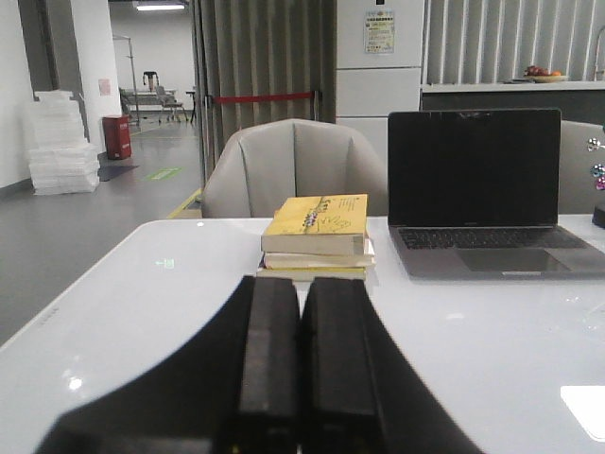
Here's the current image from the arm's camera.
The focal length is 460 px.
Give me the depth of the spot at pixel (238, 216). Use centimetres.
115.7cm.
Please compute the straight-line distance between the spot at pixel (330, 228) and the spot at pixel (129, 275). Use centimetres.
30.5cm.
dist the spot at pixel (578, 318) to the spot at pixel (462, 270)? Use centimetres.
15.3cm.
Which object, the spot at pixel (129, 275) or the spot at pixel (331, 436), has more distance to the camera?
The spot at pixel (129, 275).
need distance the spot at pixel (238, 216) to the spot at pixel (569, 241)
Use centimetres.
71.6cm.
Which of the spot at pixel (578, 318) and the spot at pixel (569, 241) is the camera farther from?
The spot at pixel (569, 241).
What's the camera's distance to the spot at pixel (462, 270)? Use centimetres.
65.4cm.
